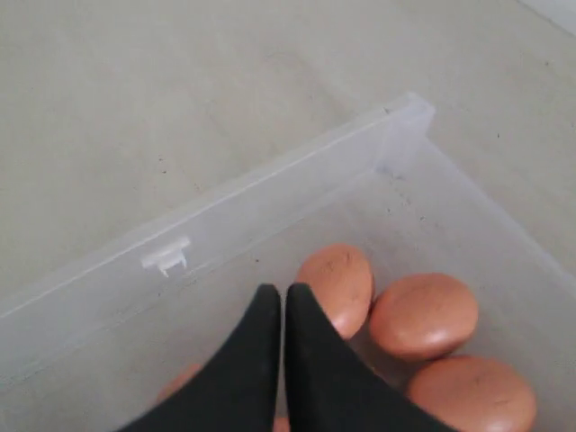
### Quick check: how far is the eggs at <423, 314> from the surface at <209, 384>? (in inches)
approx 6.9 inches

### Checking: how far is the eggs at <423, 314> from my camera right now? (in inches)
8.9 inches.

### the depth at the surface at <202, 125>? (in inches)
I'd say 14.1 inches.

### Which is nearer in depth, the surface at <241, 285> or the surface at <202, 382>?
That's the surface at <202, 382>.

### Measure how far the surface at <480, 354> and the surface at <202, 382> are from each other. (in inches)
The distance is about 9.1 inches.

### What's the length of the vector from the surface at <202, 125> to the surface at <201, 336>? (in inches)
6.7 inches

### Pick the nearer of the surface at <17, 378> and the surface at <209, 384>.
The surface at <209, 384>.

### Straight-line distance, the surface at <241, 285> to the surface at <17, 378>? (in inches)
It comes to 5.2 inches.

